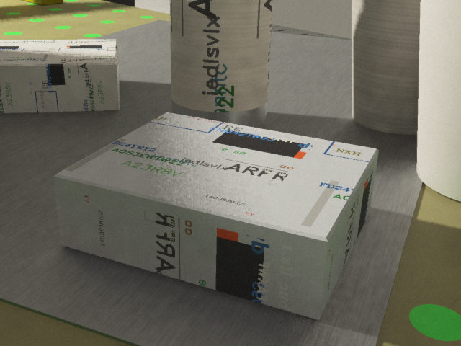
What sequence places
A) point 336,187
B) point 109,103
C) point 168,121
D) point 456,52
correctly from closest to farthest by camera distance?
point 336,187 → point 456,52 → point 168,121 → point 109,103

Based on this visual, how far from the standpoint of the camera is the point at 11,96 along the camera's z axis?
0.32 m

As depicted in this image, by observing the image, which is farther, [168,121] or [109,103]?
[109,103]

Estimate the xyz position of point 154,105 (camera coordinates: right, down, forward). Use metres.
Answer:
(-0.047, -0.041, 0.349)

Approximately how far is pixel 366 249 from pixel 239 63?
123 millimetres

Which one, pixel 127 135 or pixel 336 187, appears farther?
pixel 127 135

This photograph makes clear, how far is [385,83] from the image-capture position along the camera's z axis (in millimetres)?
304

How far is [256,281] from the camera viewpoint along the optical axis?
17.0 centimetres

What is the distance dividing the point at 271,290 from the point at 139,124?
0.566ft

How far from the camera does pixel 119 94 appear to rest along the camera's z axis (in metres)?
0.37

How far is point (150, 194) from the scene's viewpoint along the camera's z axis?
6.94 inches

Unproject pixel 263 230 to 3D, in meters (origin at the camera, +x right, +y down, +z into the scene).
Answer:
(0.009, 0.016, 0.162)

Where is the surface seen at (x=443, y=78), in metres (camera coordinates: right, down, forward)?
(0.085, -0.038, 0.226)

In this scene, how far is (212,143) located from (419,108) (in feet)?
0.32

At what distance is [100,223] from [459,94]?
14.4 centimetres

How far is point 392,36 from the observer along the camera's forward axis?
290 mm

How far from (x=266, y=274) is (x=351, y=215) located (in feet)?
0.12

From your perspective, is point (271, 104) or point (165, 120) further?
point (271, 104)

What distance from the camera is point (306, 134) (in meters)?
0.31

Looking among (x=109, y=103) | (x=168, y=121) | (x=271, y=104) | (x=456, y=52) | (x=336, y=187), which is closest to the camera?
(x=336, y=187)

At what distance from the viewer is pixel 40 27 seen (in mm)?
577

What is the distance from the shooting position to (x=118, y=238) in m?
0.19
